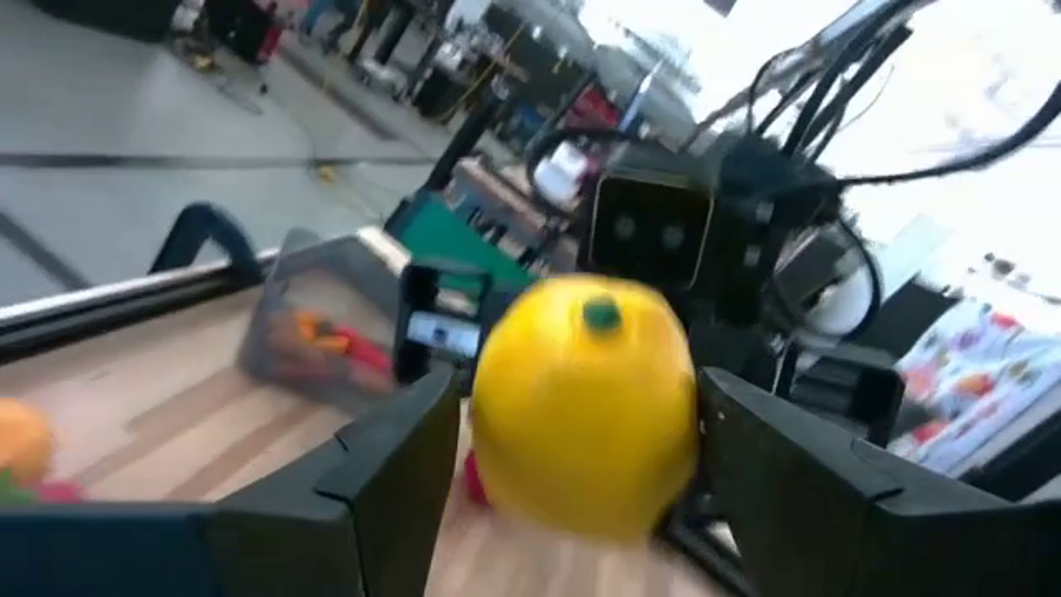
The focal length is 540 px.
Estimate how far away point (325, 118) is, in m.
3.915
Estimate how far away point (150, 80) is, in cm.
267.5
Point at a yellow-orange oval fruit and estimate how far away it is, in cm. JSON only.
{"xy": [27, 417], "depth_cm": 26.1}
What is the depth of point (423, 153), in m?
4.781
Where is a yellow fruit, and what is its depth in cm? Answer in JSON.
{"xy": [584, 395], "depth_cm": 9.3}
